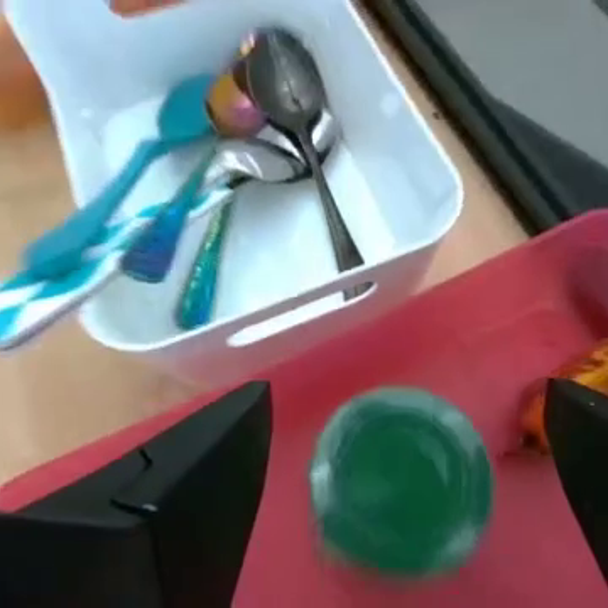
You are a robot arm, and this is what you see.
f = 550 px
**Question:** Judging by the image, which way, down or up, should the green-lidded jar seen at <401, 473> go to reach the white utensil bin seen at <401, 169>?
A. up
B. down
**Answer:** A.

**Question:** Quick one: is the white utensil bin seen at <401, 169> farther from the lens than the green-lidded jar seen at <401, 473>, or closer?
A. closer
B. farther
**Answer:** B.

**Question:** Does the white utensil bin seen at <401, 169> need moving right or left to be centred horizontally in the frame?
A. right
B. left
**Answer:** B.

